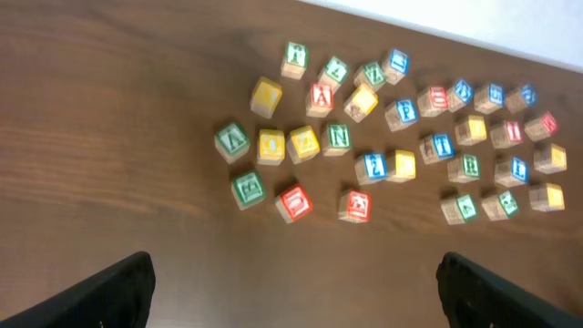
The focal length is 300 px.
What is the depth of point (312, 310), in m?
0.349
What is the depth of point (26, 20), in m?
0.354
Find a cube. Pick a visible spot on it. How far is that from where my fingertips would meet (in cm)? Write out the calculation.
Where the fingertips would meet: at (290, 269), depth ≈ 9.5 cm
Cube: at (268, 92), depth ≈ 37.6 cm
Ahead = object depth - fingertip depth = 37.6 - 9.5 = 28.1 cm
Right of the fingertips ≈ -3.1 cm
Down from the fingertips ≈ -12.5 cm
Total distance = sqrt(ahead^2 + right^2 + down^2) = sqrt(28.1^2 + (-3.1)^2 + (-12.5)^2) = 30.9 cm
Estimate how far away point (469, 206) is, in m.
0.411
